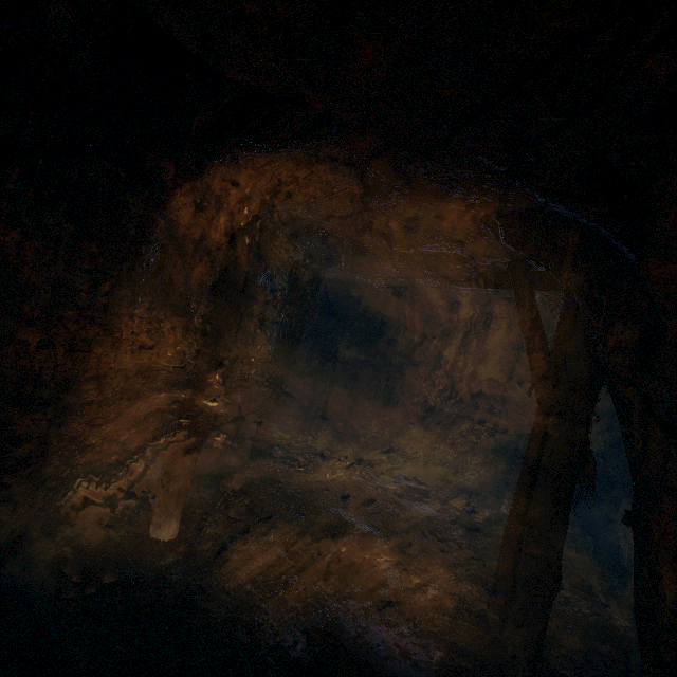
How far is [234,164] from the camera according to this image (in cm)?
361

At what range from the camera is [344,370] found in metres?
9.08

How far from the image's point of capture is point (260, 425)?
7094 millimetres

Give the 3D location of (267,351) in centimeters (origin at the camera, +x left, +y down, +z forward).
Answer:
(138, 25, 652)

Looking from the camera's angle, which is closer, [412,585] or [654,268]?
[654,268]

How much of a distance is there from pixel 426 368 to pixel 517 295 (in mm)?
4531

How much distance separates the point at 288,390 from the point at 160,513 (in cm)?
528

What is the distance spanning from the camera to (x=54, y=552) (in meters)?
3.38

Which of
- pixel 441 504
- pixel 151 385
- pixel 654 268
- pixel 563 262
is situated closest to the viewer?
pixel 654 268

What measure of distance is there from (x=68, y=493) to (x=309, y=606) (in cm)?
296

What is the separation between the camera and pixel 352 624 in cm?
346

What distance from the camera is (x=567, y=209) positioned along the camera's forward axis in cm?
275

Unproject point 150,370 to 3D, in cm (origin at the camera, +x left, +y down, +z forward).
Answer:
(220, 38, 397)

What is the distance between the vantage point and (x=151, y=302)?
141 inches

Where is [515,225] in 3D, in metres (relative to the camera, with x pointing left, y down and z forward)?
(-1.89, -1.20, 3.62)

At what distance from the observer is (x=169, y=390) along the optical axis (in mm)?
4977

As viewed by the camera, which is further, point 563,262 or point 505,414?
point 505,414

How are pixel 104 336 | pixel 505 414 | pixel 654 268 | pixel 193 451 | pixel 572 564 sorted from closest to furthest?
pixel 654 268 → pixel 104 336 → pixel 193 451 → pixel 572 564 → pixel 505 414

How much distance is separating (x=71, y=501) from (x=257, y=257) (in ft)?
13.5

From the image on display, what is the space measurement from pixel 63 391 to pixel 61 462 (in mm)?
916

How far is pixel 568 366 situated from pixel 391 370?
5.17 meters

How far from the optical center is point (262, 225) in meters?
4.53

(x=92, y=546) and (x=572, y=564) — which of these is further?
(x=572, y=564)
